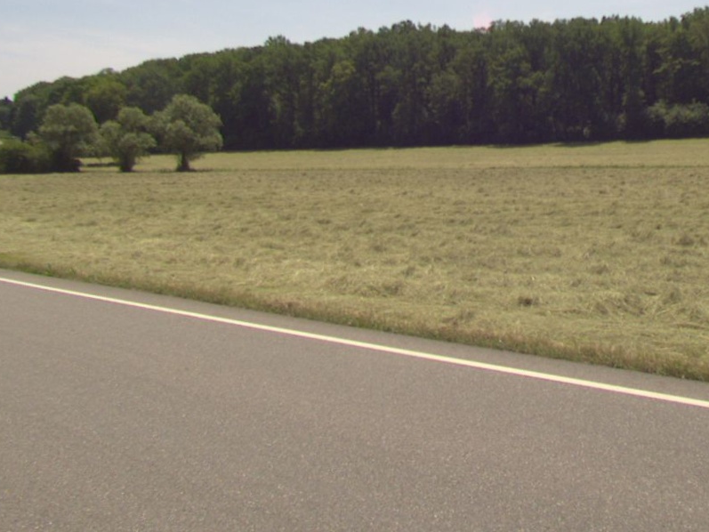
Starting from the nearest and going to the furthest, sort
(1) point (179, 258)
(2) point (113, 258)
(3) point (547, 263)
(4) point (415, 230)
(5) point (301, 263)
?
1. (3) point (547, 263)
2. (5) point (301, 263)
3. (1) point (179, 258)
4. (2) point (113, 258)
5. (4) point (415, 230)

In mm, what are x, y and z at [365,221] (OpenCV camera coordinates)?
(552, -1896, 39368)

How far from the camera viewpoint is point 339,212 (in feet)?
153

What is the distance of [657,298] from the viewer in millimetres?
14692

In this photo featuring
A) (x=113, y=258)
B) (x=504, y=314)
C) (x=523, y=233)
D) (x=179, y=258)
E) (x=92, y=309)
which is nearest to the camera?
(x=92, y=309)

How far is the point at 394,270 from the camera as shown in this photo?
70.3 ft

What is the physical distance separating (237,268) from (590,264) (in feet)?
29.9

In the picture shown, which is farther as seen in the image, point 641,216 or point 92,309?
point 641,216

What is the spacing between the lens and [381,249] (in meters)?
25.9

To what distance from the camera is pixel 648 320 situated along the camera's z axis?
13740 mm

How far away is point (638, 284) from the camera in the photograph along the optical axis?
16.5m

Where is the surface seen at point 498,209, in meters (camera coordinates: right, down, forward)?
(7.40, -2.79, 44.85)

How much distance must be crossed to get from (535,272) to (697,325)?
716cm

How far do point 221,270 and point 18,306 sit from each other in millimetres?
12134

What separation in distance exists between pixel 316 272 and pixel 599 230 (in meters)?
12.8

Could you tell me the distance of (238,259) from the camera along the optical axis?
26566 millimetres

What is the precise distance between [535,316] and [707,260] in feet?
25.9

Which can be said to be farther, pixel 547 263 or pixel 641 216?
pixel 641 216

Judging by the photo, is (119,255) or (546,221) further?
(546,221)

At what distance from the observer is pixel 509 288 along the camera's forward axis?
17924mm

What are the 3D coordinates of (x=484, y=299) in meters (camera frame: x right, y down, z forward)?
(2.44, 0.60, 16.43)

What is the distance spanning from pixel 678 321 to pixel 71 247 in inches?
972

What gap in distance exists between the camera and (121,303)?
11.8m
